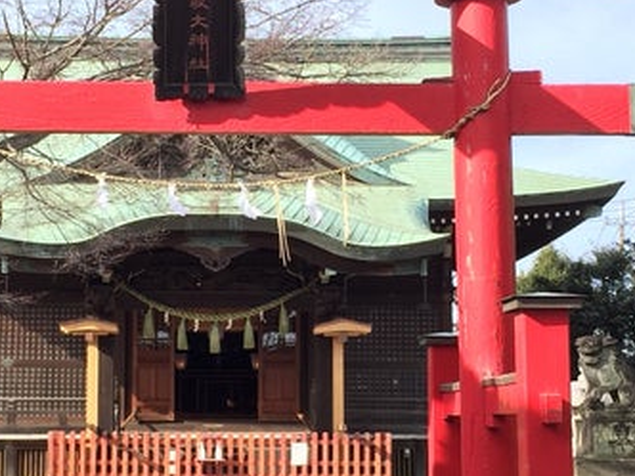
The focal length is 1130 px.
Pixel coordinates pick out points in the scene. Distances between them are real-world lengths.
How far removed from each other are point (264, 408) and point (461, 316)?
965 centimetres

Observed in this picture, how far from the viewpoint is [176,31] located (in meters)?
6.17

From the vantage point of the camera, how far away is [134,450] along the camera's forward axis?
1322 centimetres

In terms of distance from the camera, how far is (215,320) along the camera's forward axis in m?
15.1

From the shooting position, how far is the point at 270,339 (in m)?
16.1

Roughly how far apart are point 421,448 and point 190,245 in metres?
4.17

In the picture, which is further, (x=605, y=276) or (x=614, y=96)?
(x=605, y=276)

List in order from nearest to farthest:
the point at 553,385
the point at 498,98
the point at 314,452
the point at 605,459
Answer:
the point at 553,385 → the point at 498,98 → the point at 605,459 → the point at 314,452

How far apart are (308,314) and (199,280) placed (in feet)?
5.16

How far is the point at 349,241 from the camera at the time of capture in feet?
46.0

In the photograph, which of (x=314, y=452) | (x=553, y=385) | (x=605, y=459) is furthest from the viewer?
(x=314, y=452)

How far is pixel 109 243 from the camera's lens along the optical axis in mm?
13337

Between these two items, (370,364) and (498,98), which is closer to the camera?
(498,98)

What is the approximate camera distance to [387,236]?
14.3m

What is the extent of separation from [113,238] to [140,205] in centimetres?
74

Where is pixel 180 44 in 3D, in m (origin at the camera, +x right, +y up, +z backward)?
(-0.74, 1.05, -6.14)

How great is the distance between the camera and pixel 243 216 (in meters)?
13.7

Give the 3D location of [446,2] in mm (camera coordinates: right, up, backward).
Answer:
(751, 1375, -6691)

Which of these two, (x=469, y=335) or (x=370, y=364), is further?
(x=370, y=364)

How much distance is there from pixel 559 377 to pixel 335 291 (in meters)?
10.1

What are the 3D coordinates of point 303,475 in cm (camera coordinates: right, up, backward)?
(-17, -276, -1320)

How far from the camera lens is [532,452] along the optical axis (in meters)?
5.35

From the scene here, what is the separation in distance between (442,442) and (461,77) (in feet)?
8.14
